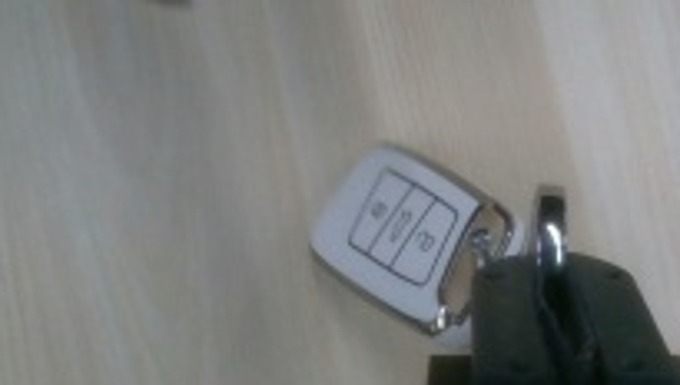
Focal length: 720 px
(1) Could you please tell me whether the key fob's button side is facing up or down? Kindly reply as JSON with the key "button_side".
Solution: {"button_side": "up"}
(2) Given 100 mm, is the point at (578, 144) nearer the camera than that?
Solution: No
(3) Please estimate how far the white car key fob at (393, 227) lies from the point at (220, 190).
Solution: 58 mm
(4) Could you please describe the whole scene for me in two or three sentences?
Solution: A pale key fob with three buttons lies on a light, wood-grained surface. Part of a dark gripper, with a shiny metal piece in front of it, comes in at the lower right and overlaps the view of the fob's end. The rest of the surface is mostly bare, apart from a small dark shape at the top edge.
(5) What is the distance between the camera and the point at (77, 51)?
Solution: 245 mm
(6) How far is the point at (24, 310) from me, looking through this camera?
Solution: 237 mm
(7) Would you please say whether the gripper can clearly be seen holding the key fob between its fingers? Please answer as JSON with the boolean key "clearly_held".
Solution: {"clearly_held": false}
